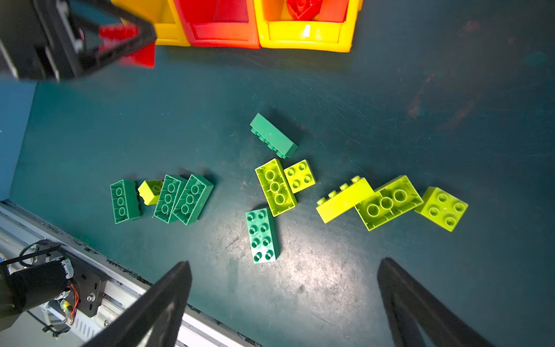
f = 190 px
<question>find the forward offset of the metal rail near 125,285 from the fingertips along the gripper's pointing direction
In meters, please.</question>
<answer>0.151 m</answer>
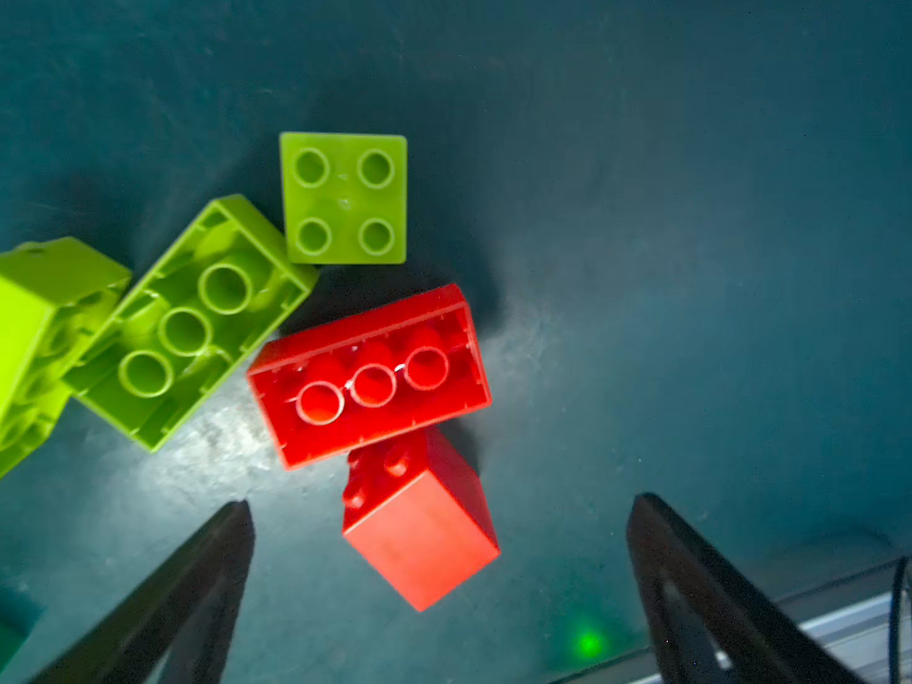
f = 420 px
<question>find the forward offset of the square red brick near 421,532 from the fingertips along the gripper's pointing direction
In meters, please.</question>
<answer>0.021 m</answer>
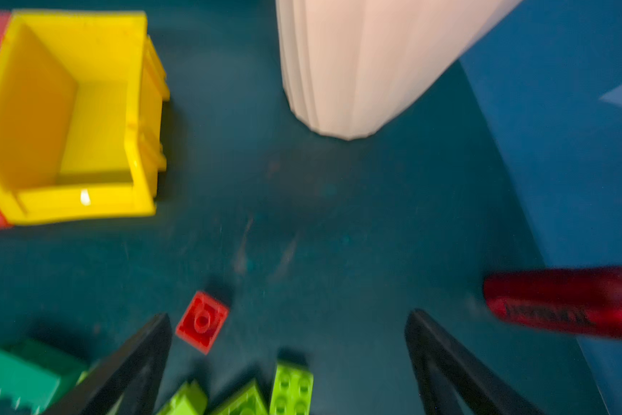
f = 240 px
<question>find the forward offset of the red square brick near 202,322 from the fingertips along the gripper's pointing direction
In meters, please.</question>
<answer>0.084 m</answer>
